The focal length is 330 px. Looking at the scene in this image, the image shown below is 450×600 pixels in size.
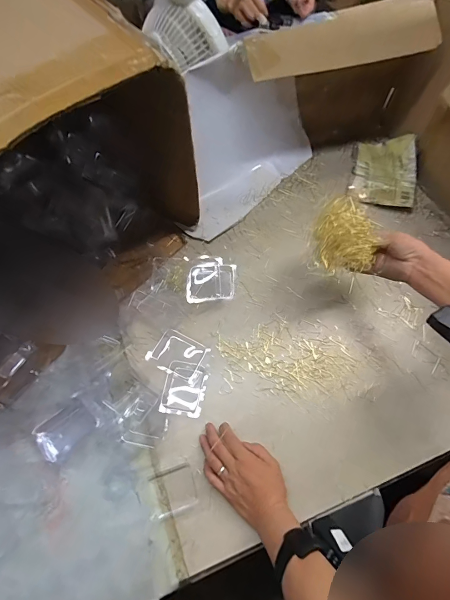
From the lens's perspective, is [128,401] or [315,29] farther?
[315,29]

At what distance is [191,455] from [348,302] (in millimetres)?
391

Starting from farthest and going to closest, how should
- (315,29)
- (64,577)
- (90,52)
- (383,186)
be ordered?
(383,186) → (315,29) → (64,577) → (90,52)

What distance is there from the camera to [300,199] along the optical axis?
2.461 feet

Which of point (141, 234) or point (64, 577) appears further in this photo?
point (141, 234)

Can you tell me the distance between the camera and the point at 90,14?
405 mm

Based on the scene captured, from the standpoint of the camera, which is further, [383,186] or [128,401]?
[383,186]

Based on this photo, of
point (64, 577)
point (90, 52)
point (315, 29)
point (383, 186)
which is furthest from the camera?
point (383, 186)

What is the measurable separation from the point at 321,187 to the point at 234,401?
1.729 ft

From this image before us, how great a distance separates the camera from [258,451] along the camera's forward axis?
0.499 metres

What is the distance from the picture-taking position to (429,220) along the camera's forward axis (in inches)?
28.03

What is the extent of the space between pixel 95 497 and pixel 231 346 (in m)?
0.310

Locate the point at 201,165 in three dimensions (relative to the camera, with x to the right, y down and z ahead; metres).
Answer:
(-0.051, -0.292, 0.722)

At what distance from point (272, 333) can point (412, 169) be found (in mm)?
520

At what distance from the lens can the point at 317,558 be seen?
1.186ft

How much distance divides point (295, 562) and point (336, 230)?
17.14 inches

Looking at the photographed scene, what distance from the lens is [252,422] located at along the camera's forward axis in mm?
539

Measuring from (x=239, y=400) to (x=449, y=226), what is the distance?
576 millimetres

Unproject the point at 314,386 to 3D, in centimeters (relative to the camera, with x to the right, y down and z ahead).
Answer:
(15.1, 14.6, 56.2)

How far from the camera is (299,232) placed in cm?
70.6

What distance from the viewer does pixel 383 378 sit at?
0.567m

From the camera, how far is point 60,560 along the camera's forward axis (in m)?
0.460

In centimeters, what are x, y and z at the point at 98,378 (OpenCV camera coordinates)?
(-21.3, 13.2, 55.7)
